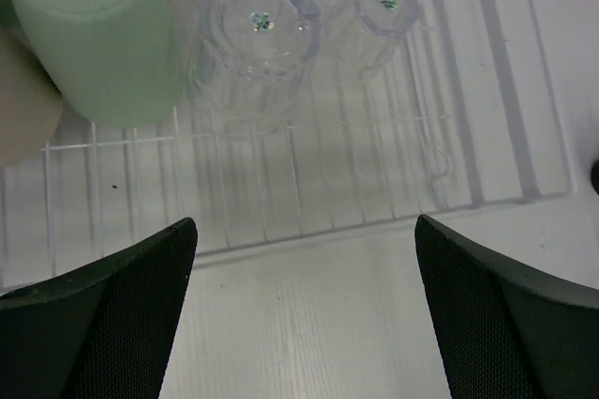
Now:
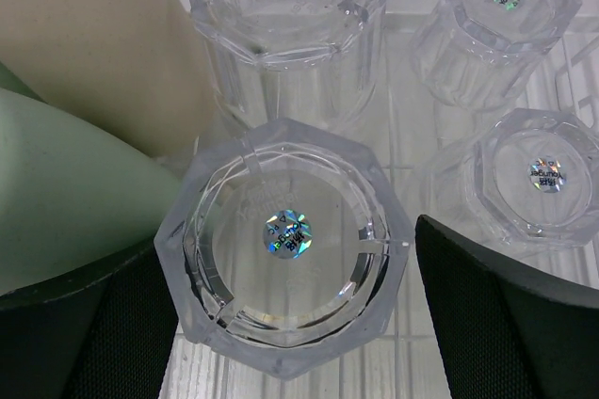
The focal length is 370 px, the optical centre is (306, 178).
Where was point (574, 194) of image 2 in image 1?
[400, 11]
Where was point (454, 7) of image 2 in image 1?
out of view
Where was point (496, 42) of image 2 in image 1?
out of view
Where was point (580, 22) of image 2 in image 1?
out of view
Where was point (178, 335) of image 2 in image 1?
[163, 159]
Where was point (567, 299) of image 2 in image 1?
on the gripper
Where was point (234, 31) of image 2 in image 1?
out of view
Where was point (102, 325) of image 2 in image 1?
on the gripper
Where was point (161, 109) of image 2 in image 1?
out of view
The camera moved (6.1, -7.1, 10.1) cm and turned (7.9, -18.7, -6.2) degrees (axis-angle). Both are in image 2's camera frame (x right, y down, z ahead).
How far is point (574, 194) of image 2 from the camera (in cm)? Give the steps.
Match in image 1: (400, 11)
Lens distortion: small
Without the rotation = (400, 11) rotated by (-7.9, 18.7, 6.2) degrees = (554, 68)
Parallax in y = 68 - 194 = -126 px
Pixels from centre = 68 - 178 = -110 px
Depth = (focal length * move down - pixels from centre * move ahead) / parallax = (370 * (-7.1) - (-110) * 10.1) / (-126) = (-2627 - (-1111)) / (-126) = -1516 / (-126) = 12.0 cm
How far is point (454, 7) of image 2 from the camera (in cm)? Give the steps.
Match in image 1: out of view, so can't triangulate
Estimated depth ~ 13.9 cm
